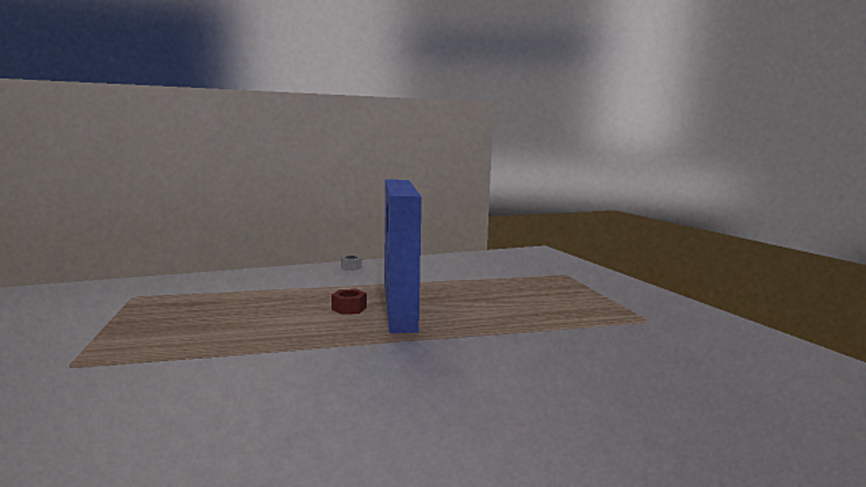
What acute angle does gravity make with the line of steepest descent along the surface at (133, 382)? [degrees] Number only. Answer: 90
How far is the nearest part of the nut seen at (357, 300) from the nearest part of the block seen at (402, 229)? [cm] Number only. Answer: 2.5
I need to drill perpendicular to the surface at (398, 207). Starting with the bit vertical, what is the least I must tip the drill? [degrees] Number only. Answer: 90
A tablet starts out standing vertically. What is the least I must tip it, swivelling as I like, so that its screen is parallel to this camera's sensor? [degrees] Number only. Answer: 13
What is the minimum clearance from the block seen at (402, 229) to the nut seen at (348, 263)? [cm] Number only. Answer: 10.2
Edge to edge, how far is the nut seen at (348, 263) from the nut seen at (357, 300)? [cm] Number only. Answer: 16.5
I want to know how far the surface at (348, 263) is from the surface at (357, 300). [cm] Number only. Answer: 20.7
